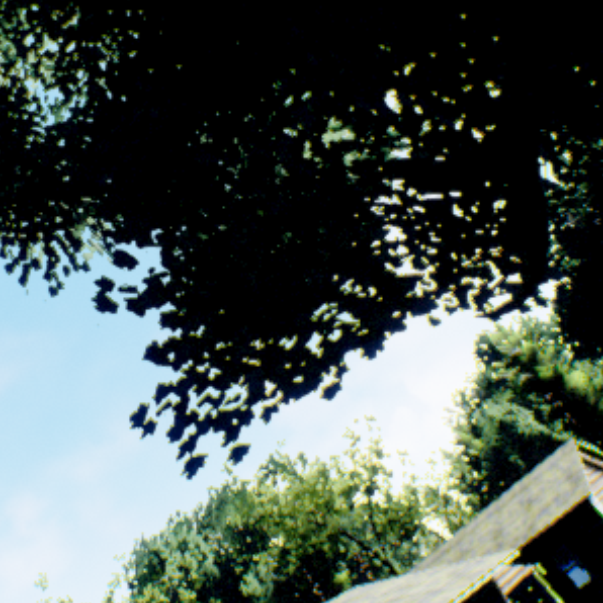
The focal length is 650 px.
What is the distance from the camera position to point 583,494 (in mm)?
32745

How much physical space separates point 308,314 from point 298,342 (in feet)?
5.10

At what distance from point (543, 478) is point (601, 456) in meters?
6.05

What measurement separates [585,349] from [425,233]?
7549 cm

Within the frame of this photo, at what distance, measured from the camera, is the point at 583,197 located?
3255 inches

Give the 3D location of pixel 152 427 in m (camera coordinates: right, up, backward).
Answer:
(-2.98, -2.36, -12.69)

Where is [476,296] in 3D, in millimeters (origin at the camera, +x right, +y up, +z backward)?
(2963, 241, -12690)

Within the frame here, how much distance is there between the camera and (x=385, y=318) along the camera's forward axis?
33.6ft

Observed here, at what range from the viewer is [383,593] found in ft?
84.2

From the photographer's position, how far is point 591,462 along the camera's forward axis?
40438 mm

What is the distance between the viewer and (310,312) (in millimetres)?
11825

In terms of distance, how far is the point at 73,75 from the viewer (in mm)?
15222

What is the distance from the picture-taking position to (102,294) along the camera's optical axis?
13148 millimetres

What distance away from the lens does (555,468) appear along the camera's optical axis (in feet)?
123

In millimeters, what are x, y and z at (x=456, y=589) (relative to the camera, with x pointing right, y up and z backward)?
(4168, -8243, -22203)
